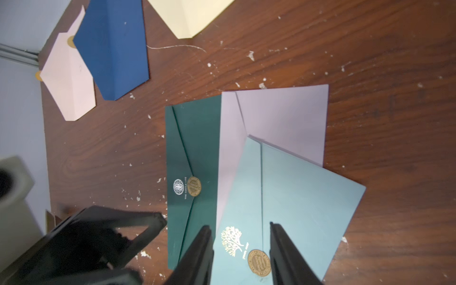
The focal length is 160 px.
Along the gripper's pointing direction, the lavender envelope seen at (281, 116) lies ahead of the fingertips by 10.3 centimeters.
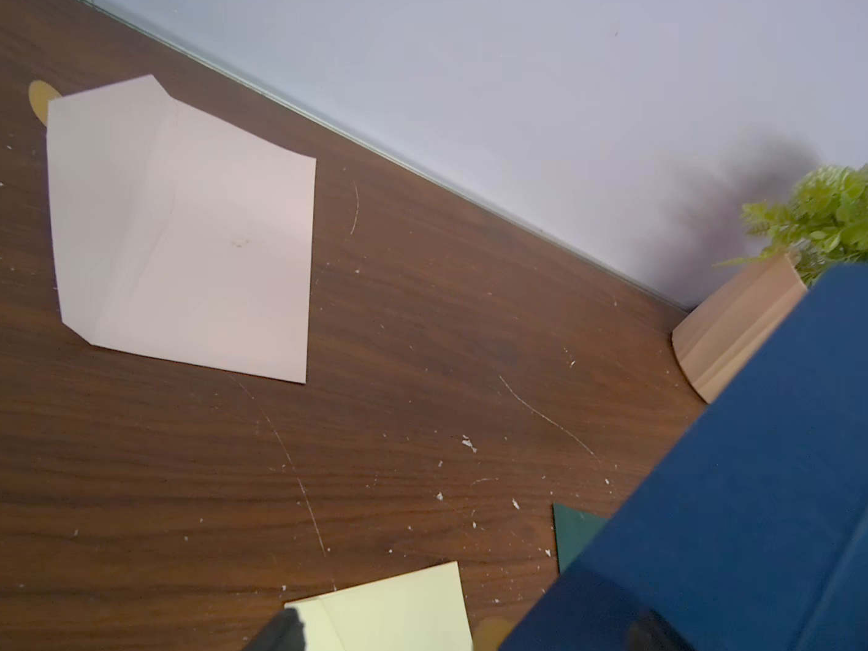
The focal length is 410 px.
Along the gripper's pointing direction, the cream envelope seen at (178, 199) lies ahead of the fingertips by 24.7 centimeters.
